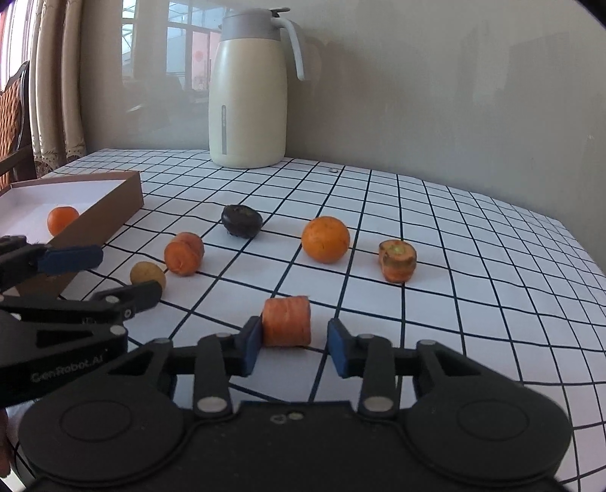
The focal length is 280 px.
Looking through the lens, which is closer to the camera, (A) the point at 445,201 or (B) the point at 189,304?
(B) the point at 189,304

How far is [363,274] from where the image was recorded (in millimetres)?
227

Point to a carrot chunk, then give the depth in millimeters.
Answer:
[287,321], 137 millimeters

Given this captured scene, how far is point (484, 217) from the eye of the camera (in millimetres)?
346

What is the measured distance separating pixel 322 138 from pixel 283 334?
17.06 inches

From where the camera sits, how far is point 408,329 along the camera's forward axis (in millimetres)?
179

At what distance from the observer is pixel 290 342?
142 millimetres

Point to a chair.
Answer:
(13, 125)

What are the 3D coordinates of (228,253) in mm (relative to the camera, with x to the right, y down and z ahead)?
(-59, -4, 241)

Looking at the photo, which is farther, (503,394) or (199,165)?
(199,165)

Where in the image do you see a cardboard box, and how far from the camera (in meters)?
[95, 220], 0.222 meters

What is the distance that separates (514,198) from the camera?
0.42 m

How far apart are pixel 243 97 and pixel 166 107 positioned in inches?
11.46

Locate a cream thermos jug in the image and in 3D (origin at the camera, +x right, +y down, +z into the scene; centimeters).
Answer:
[248, 91], at (-7.1, -24.7, 36.3)

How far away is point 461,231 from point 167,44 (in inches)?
26.52

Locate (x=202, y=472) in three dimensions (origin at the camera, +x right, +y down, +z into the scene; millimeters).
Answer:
(-16, 38, 37)

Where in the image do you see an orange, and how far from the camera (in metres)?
[61, 220], 0.222 metres

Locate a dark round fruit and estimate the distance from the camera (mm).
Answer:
(241, 220), 251 mm

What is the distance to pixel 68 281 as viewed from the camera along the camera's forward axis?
0.621ft

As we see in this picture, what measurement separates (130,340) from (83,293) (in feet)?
0.25

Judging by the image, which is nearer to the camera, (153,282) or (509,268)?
(153,282)

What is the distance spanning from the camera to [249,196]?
1.131 ft

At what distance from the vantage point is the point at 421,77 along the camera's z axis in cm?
37.1
